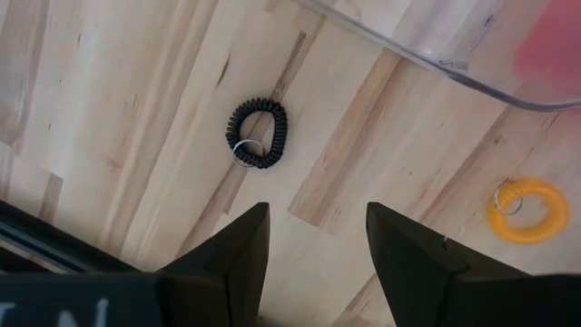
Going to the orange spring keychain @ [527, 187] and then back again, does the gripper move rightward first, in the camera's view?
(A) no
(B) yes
(B)
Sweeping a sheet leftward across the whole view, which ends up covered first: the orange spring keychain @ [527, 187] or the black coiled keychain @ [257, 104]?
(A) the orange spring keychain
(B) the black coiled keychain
(A)
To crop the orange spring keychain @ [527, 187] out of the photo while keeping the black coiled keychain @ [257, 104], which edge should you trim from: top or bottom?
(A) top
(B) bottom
(B)
